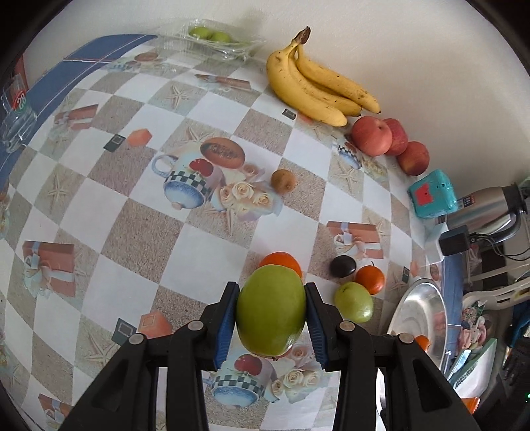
I need to know whether the small brown fruit at pixel (282, 180) is narrow enough for fingers that open to 1 centimeter. Is it? Answer yes or no. -> No
Relative to the photo, should the small brown fruit at pixel (282, 180) be pushed down or up so it arrives at the green fruit at pixel (271, 301)? -> Down
Thinking about the small brown fruit at pixel (282, 180), would the green fruit at pixel (271, 301) need to go farther away from the camera or closer to the camera to end up in the same spot? -> Farther
